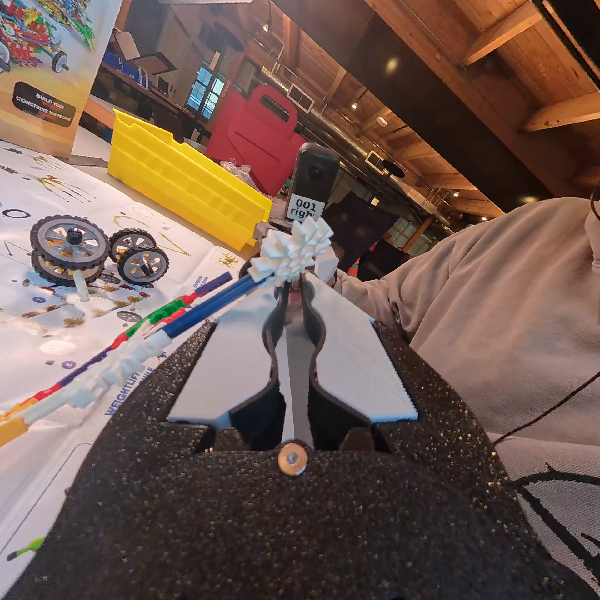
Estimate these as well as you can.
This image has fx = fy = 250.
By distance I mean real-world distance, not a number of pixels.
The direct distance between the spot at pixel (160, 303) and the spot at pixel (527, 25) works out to 400.8 cm.
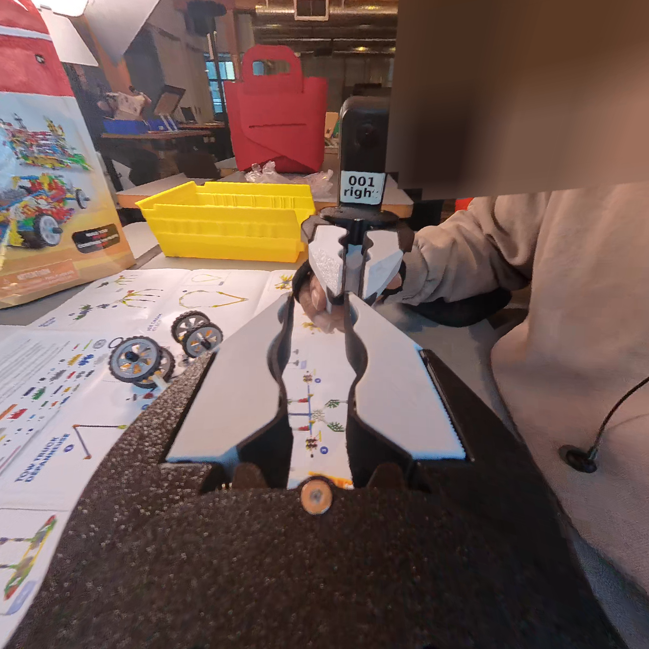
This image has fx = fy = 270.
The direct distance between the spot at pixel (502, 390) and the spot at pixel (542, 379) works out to 3.9 cm.
